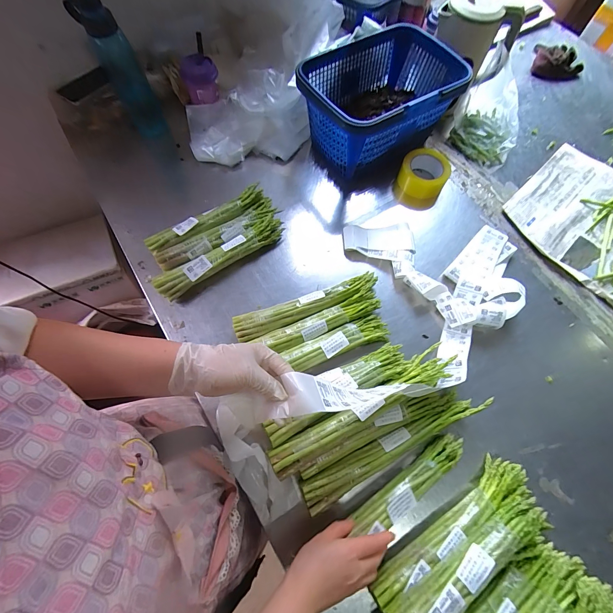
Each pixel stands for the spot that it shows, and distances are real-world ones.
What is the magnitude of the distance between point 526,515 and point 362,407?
0.875ft

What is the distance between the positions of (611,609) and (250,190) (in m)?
0.851

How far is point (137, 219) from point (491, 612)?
1127mm

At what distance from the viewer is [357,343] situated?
1.807 ft

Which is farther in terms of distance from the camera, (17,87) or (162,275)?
(17,87)

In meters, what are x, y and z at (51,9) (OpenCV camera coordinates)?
(-0.503, -0.584, 0.590)

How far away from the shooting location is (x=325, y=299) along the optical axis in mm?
570

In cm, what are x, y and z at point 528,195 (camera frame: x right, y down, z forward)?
(53.4, -26.7, 72.3)

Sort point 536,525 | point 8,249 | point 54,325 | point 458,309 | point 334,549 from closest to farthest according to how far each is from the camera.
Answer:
point 54,325, point 334,549, point 536,525, point 458,309, point 8,249

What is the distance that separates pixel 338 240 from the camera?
2.197 ft

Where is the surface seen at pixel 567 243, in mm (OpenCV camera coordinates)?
(582, -140, 670)

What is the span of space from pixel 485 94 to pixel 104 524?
1.094 m

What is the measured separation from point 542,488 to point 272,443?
0.454 m

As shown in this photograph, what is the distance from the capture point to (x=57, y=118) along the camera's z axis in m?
0.719

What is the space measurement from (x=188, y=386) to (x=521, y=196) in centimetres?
83.6

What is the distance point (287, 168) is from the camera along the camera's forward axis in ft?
2.473

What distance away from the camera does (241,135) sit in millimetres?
753

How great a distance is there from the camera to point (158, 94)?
785 millimetres

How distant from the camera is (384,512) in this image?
432 millimetres

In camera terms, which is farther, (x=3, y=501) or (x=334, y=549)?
(x=334, y=549)

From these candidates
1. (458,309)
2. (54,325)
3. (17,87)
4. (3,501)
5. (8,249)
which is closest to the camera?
(3,501)

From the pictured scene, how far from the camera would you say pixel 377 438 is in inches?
19.10

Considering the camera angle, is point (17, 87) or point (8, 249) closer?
point (17, 87)
